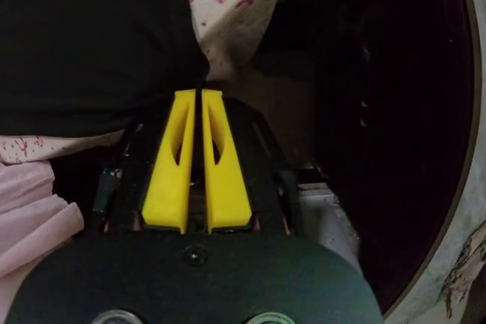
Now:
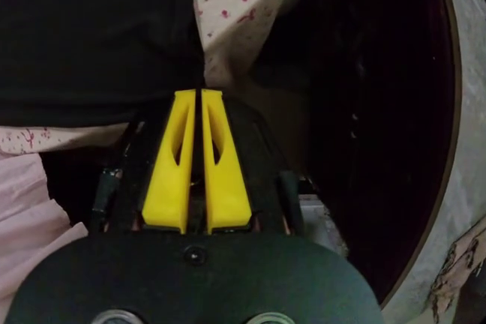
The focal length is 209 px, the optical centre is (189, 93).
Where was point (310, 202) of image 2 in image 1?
[319, 192]
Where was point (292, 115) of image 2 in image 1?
[297, 103]
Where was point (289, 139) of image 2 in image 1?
[295, 127]
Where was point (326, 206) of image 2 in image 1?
[336, 195]
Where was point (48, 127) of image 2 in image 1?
[41, 136]
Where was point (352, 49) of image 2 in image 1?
[356, 32]
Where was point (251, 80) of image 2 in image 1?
[254, 69]
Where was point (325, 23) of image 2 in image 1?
[327, 7]
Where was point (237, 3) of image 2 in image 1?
out of view
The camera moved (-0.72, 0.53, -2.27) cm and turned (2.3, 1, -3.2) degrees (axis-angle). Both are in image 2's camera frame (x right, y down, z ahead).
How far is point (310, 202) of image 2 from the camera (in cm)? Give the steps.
Match in image 1: (319, 192)
Lens distortion: too large to triangulate
Depth ≈ 64.3 cm
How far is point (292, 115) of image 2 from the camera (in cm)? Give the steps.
Match in image 1: (297, 103)
Lens distortion: too large to triangulate
Depth ≈ 91.5 cm
